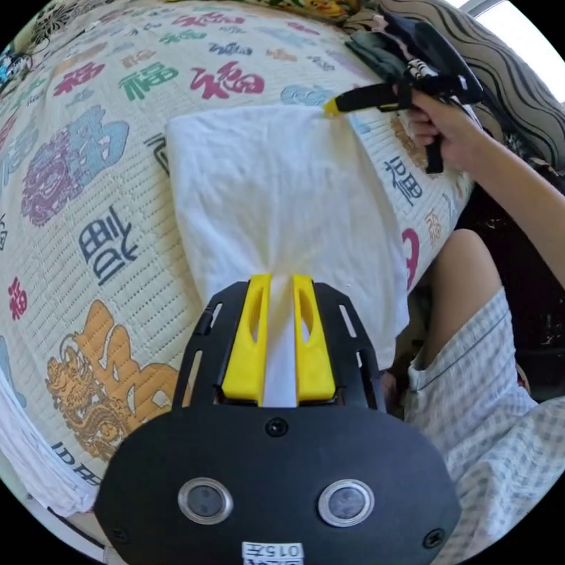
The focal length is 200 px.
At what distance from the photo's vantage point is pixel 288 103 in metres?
0.25

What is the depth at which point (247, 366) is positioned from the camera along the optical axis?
71mm

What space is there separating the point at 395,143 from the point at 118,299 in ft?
1.84

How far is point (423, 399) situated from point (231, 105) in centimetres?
59.8

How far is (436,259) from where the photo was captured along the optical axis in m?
0.39

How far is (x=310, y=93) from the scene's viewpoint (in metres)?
0.27

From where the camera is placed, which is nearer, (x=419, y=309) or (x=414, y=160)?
(x=414, y=160)

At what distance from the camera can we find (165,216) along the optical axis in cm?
19.1

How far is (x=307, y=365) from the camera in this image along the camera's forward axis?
0.07 meters

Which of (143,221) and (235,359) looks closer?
(235,359)

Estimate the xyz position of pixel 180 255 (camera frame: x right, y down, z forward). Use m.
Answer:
(-0.109, -0.028, 0.195)

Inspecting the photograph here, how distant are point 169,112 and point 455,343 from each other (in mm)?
626

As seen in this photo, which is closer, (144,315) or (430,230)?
(144,315)

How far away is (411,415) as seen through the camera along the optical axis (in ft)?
0.91

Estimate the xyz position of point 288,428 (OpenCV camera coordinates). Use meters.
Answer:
(0.002, 0.041, 0.048)

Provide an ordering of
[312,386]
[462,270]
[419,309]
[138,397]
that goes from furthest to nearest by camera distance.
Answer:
[419,309], [462,270], [138,397], [312,386]

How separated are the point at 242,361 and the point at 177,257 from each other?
164 millimetres

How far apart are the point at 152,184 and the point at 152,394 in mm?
239

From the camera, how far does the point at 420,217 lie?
0.32m

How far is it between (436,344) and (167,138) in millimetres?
580

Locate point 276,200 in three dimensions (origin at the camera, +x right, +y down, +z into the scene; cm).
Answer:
(-0.7, -8.5, 19.4)

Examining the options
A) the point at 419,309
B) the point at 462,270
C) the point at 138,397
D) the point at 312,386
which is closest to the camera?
the point at 312,386

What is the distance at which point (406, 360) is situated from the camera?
39.31 inches
